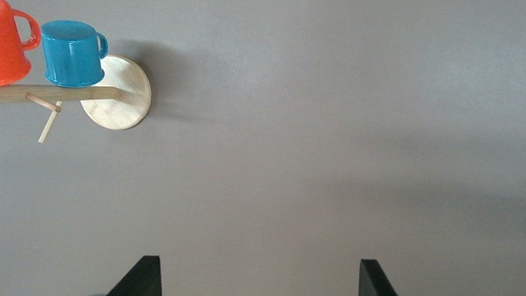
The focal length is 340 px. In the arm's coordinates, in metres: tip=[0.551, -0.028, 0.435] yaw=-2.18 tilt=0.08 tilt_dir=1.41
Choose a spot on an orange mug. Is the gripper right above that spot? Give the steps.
Orange mug: at (15, 43)
Where the gripper would land: (295, 154)
Offset right in the picture ≈ -0.275 m
Offset up in the picture ≈ 0.152 m
Picture right, in the arm's axes = (cos(yaw), sin(yaw)) = (cos(-2.18), sin(-2.18)) = (-0.572, -0.820)
Picture up, in the arm's axes = (-sin(yaw), cos(yaw)) = (0.820, -0.572)
Move = offset right × picture right + offset up × picture up = -0.275 × (-0.572, -0.820) + 0.152 × (0.820, -0.572) = (0.282, 0.139) m
Goal = tip + move = (0.551, -0.028) + (0.282, 0.139) = (0.833, 0.111) m
Distance to move = √(0.282² + 0.139²) = 0.314 m
Lined up (within 0.02 m)? 0.314 ≥ 0.02, so no
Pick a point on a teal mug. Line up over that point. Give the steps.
Teal mug: at (74, 52)
Where the gripper would land: (295, 154)
Offset right in the picture ≈ -0.285 m
Offset up in the picture ≈ 0.160 m
Picture right, in the arm's axes = (cos(yaw), sin(yaw)) = (cos(-2.18), sin(-2.18)) = (-0.572, -0.820)
Picture up, in the arm's axes = (-sin(yaw), cos(yaw)) = (0.820, -0.572)
Move = offset right × picture right + offset up × picture up = -0.285 × (-0.572, -0.820) + 0.160 × (0.820, -0.572) = (0.294, 0.142) m
Goal = tip + move = (0.551, -0.028) + (0.294, 0.142) = (0.845, 0.114) m
Distance to move = √(0.294² + 0.142²) = 0.326 m
Lined up to begin with (within 0.02 m)? 0.326 ≥ 0.02, so no
